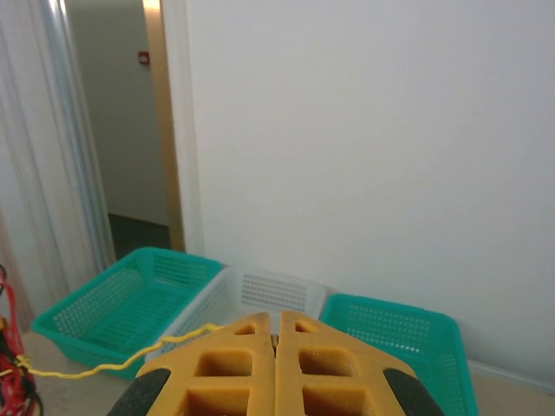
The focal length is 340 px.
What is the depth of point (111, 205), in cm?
306.9
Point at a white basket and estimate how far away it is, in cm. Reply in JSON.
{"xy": [238, 294], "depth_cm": 86.9}
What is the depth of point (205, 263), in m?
0.90
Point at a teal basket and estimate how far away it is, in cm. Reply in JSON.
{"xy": [120, 312], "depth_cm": 84.9}
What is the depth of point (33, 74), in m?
0.78
